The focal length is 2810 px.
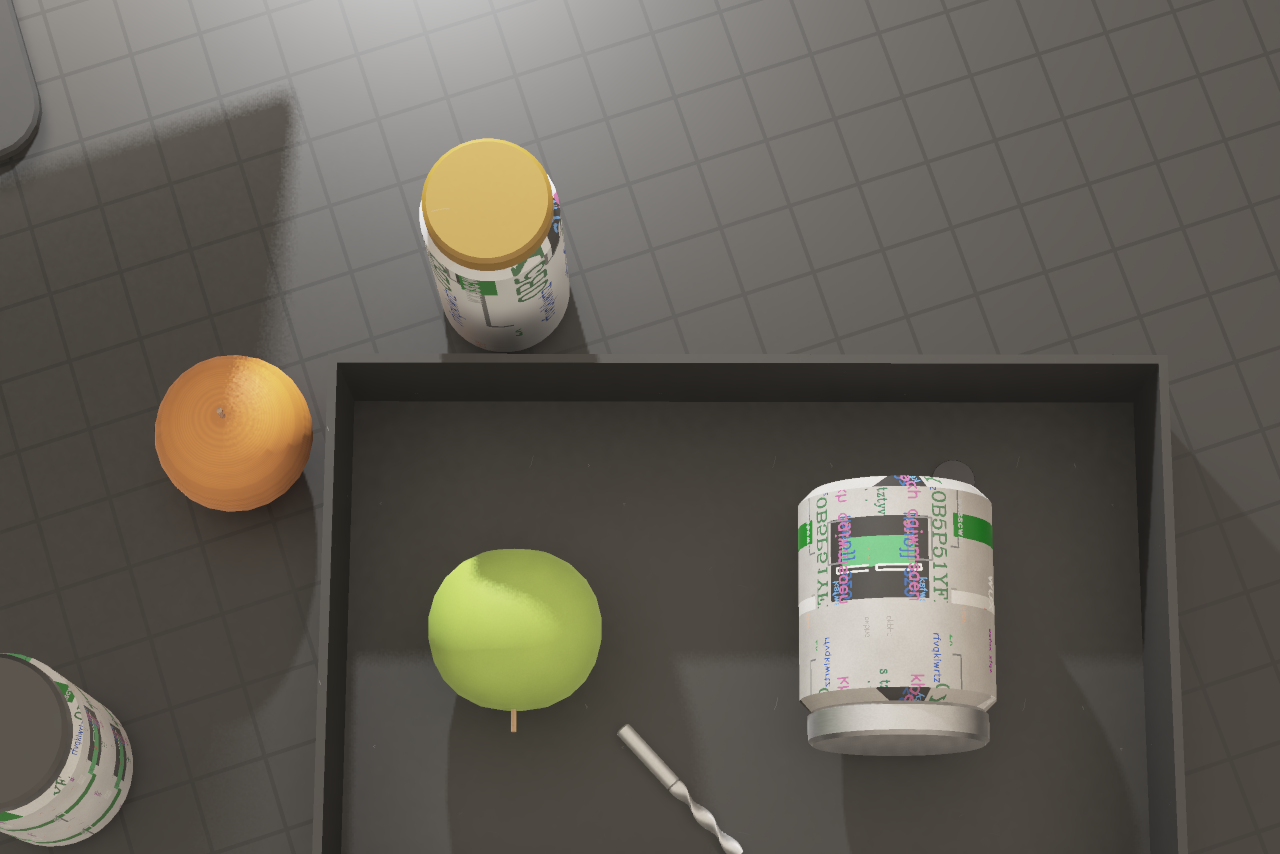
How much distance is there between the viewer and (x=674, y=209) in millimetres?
1369

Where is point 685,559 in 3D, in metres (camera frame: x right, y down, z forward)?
(0.021, 0.062, 1.325)

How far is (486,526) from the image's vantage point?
133.0cm

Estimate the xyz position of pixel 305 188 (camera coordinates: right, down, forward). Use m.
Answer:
(-0.163, -0.116, 1.374)

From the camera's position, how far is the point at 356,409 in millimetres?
1344

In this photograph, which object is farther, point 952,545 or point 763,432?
point 763,432

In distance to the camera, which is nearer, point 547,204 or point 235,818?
point 547,204

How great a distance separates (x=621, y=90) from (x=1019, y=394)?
247 millimetres

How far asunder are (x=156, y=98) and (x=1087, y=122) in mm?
457

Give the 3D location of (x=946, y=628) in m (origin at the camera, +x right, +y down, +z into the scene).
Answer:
(0.134, 0.088, 1.231)

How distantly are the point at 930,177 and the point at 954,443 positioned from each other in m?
0.134

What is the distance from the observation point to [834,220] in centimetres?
136.7

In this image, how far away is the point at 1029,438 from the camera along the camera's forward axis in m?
1.337

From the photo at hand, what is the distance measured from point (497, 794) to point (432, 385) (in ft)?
0.631

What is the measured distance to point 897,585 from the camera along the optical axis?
1.232m

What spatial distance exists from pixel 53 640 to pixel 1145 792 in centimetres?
51.4

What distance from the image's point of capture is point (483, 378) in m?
1.302

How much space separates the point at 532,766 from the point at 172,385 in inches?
9.55

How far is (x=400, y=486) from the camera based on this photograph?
133.5 centimetres

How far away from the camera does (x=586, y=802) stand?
1.299 metres
